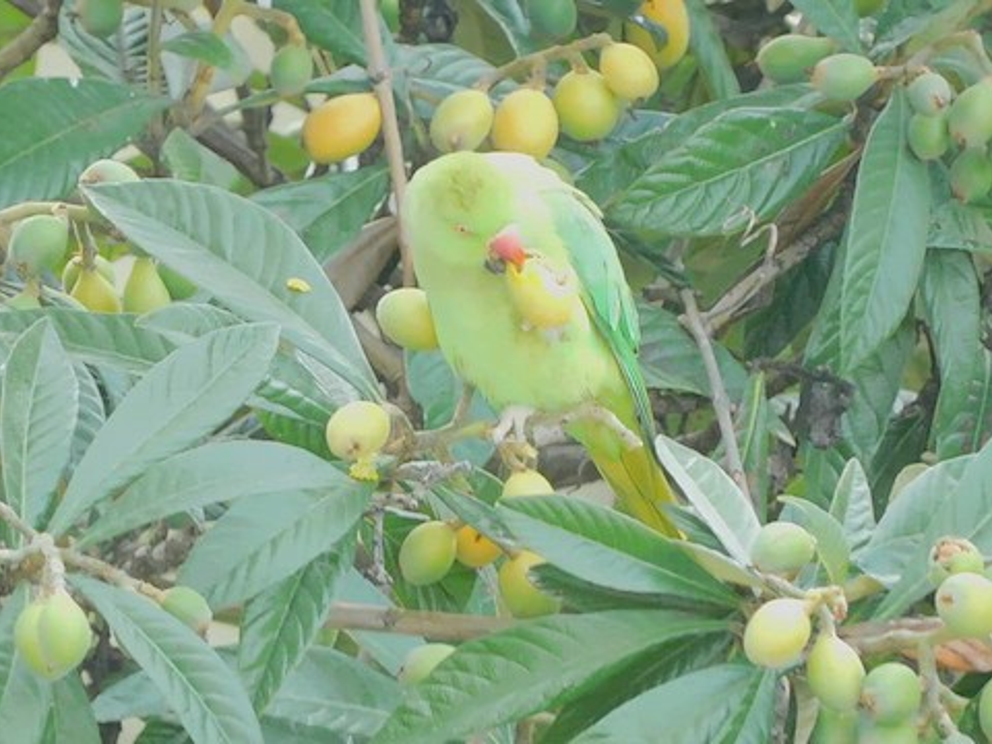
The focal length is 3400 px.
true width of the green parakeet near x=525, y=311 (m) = 0.11
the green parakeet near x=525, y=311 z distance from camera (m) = 1.78
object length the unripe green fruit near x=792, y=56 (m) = 0.05
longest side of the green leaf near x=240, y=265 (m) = 0.17
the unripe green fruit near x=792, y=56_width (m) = 0.03
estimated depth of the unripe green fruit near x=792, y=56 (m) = 2.11
